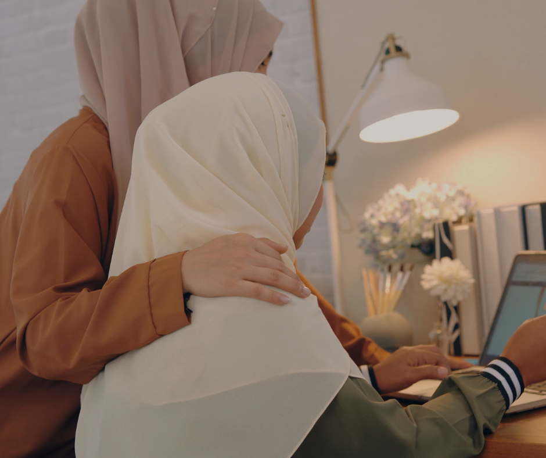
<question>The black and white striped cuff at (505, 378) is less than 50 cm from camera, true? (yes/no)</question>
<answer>no</answer>
